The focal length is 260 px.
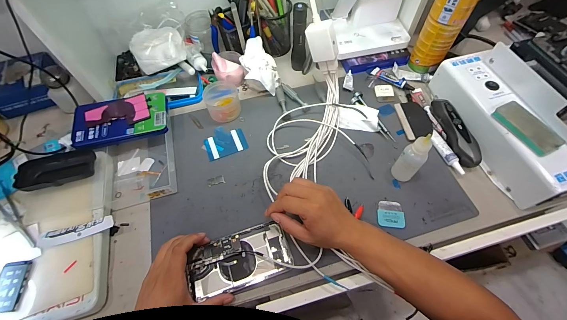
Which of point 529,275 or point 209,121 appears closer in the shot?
point 209,121

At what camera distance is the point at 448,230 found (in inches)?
15.80

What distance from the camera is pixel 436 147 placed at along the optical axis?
1.524ft

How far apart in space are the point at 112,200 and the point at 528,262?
1.470m

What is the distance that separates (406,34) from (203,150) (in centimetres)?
48.9

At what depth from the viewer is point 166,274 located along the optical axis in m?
0.335

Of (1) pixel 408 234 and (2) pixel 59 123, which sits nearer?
(1) pixel 408 234

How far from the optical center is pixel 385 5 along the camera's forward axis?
565mm

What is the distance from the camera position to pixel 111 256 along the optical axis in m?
0.398

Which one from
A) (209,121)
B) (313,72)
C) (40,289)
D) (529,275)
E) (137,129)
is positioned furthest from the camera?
(529,275)

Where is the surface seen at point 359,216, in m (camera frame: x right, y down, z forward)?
(0.118, 0.087, 0.406)

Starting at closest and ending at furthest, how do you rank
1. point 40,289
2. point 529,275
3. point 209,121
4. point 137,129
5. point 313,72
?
point 40,289
point 137,129
point 209,121
point 313,72
point 529,275

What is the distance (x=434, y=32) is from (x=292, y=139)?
339 mm

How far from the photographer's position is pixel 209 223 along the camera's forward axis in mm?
412

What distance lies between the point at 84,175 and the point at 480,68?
2.357ft

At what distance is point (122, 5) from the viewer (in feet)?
1.831

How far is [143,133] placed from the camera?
18.28 inches

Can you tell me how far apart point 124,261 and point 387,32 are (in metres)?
0.660

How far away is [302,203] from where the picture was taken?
0.334 metres

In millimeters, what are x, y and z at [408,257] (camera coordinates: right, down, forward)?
(163, 128, 344)

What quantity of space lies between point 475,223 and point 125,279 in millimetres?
537

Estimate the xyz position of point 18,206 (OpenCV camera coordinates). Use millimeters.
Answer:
(-423, 74, 416)
